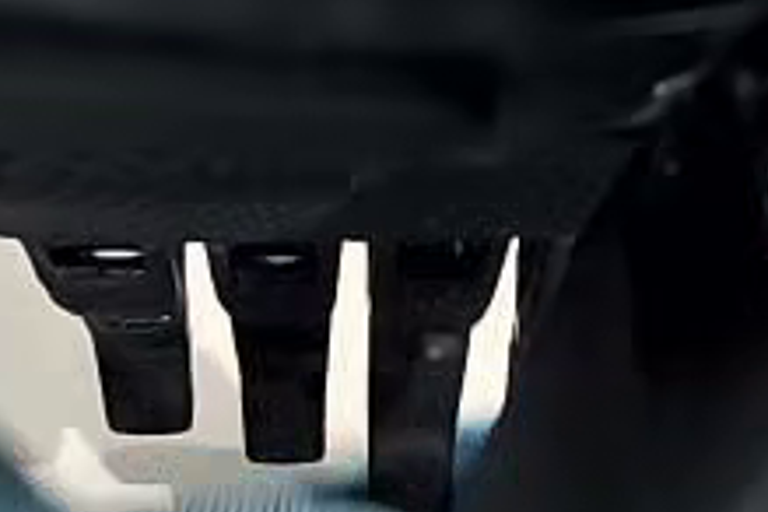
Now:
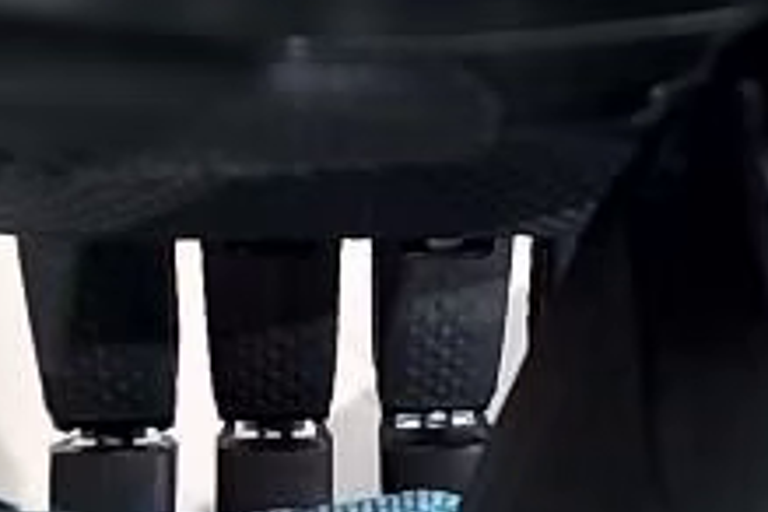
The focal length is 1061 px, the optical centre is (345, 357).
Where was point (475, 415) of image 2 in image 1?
hidden
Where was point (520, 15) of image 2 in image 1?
on the gripper
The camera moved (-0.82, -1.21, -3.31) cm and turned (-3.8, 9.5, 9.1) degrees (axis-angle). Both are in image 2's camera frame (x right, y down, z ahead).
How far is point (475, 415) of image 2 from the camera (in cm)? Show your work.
Match in image 1: hidden, so can't triangulate
Estimated depth ≈ 14.8 cm
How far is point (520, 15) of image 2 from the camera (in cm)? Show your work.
Match in image 1: it moves with the camera, so can't triangulate
Estimated depth ≈ 5.6 cm
